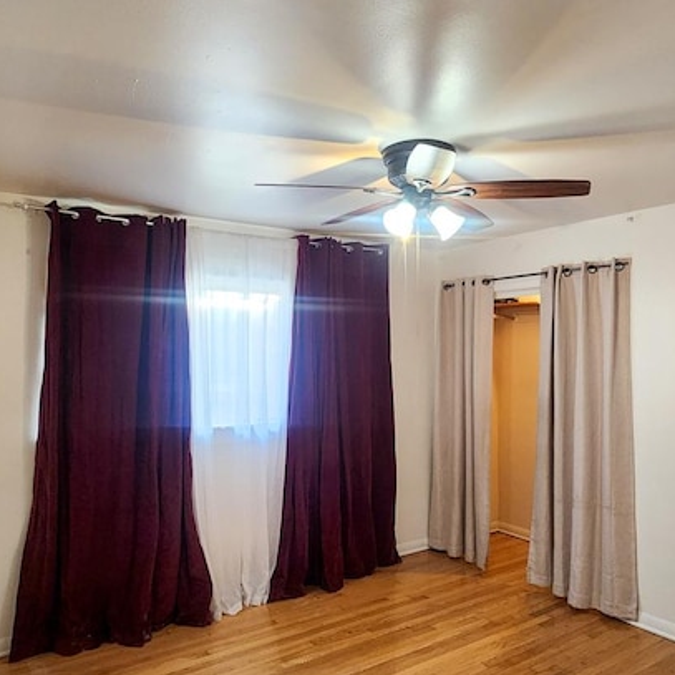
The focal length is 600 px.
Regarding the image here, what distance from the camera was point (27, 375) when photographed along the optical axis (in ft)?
11.0

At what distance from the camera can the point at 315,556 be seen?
165 inches

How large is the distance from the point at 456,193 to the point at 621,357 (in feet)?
6.15

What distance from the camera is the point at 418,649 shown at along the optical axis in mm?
3281

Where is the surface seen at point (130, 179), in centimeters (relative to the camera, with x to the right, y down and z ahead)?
(-102, -78, 298)

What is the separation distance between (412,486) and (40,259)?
3.15 meters

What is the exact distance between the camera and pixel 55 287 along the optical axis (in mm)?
3296

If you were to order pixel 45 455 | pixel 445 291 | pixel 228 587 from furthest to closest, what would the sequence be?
pixel 445 291 → pixel 228 587 → pixel 45 455

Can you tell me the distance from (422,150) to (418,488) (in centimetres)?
335

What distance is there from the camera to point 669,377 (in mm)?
3365

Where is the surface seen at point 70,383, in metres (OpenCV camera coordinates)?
(-1.45, 0.25, 3.35)

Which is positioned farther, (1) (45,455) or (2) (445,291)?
(2) (445,291)

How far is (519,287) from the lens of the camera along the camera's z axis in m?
4.28

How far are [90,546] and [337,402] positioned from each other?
1748 millimetres

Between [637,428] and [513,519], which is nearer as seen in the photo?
[637,428]

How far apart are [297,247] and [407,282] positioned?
1.08 meters

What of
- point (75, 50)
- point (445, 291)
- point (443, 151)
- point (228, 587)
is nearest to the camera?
point (75, 50)

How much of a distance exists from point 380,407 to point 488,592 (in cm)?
145

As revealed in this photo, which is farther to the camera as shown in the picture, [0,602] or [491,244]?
[491,244]

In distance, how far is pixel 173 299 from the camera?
11.9 feet

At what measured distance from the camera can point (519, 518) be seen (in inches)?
209

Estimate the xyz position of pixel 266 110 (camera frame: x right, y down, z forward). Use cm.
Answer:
(-24, -79, 205)

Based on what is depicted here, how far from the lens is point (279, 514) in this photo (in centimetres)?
407
